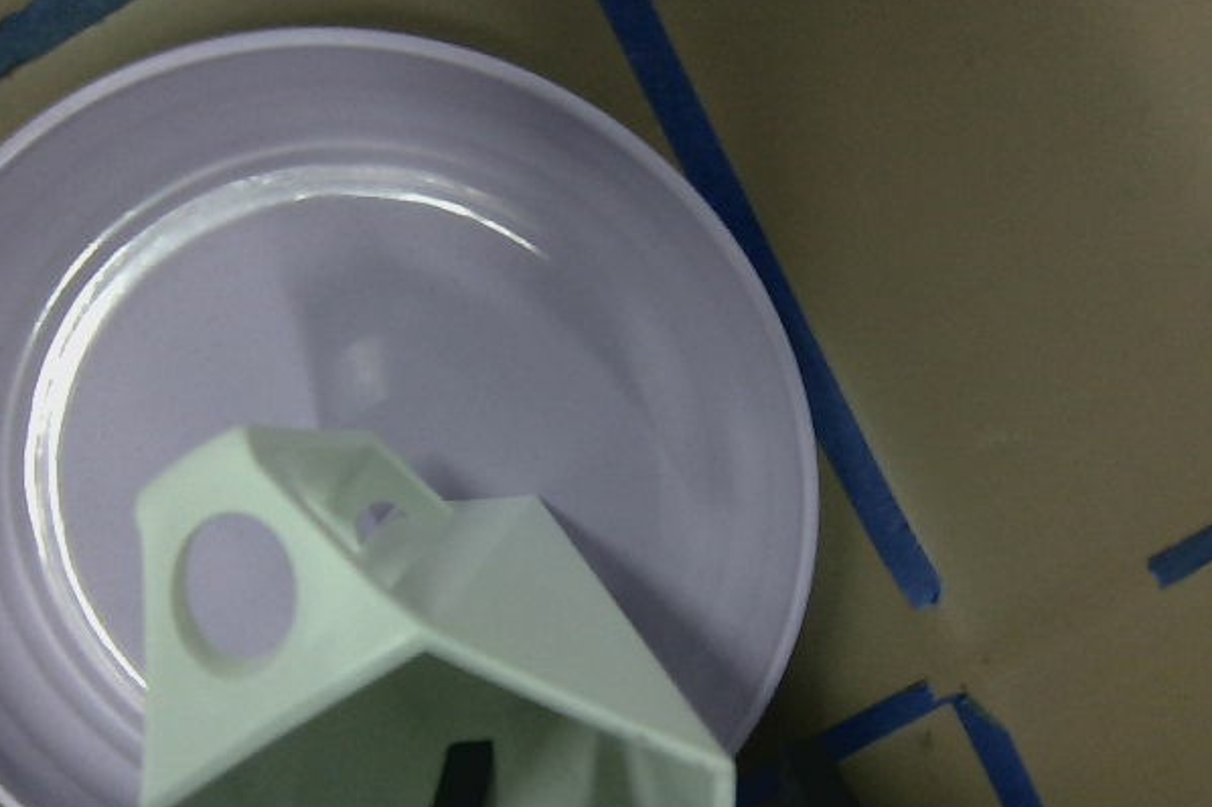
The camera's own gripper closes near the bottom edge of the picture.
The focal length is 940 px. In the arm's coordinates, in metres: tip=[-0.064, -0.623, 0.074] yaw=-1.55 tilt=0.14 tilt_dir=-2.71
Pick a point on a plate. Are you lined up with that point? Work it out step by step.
Plate: at (390, 236)
Going straight down, the gripper lands at: (645, 784)
Offset right in the picture ≈ -0.048 m
Offset up in the picture ≈ 0.091 m
Picture right, in the arm's axes = (cos(yaw), sin(yaw)) = (cos(-1.55), sin(-1.55)) = (0.021, -1.000)
Picture up, in the arm's axes = (-sin(yaw), cos(yaw)) = (1.000, 0.021)
Move = offset right × picture right + offset up × picture up = -0.048 × (0.021, -1.000) + 0.091 × (1.000, 0.021) = (0.090, 0.050) m
Goal = tip + move = (-0.064, -0.623) + (0.090, 0.050) = (0.026, -0.573) m
Length of the move = √(0.090² + 0.050²) = 0.103 m
Lined up (within 0.02 m)? 0.103 ≥ 0.02, so no
